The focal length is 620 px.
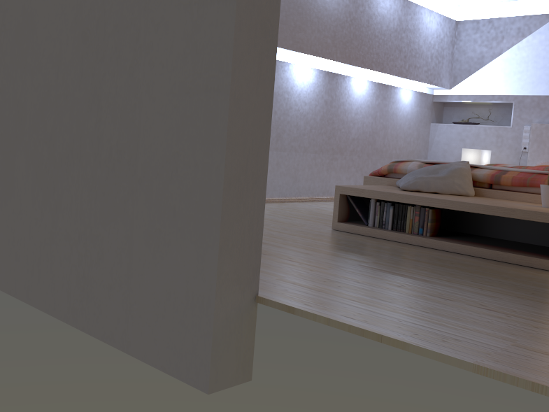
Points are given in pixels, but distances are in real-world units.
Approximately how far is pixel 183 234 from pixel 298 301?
1.59 ft

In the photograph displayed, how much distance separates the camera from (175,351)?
2.30 m

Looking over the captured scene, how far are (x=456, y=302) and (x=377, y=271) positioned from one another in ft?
1.82

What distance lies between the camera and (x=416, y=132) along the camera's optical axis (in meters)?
7.53

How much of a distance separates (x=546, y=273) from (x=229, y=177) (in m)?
1.94

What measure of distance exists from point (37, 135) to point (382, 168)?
269cm

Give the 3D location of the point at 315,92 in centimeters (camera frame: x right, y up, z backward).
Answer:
(40, 111, -604)

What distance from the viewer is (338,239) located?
3826 millimetres

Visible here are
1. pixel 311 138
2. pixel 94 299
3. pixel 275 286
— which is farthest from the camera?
pixel 311 138

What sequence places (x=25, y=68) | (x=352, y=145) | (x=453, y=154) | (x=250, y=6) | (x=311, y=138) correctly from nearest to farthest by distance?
(x=250, y=6) → (x=25, y=68) → (x=311, y=138) → (x=352, y=145) → (x=453, y=154)

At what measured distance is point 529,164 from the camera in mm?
6849

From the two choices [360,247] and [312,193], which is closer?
[360,247]

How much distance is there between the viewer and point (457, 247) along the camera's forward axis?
3.64 metres

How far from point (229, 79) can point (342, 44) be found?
406cm

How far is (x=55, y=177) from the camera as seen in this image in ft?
9.47

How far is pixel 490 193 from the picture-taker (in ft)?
13.6

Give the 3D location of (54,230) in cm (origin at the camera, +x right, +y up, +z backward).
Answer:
(-102, -11, -290)

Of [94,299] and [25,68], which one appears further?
[25,68]

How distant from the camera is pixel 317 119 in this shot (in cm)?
612

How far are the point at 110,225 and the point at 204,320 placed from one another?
67 centimetres

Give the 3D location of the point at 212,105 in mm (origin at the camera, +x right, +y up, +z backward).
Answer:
(-216, 349, -2139)

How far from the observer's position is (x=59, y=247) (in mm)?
2869

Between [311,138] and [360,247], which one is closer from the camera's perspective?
[360,247]
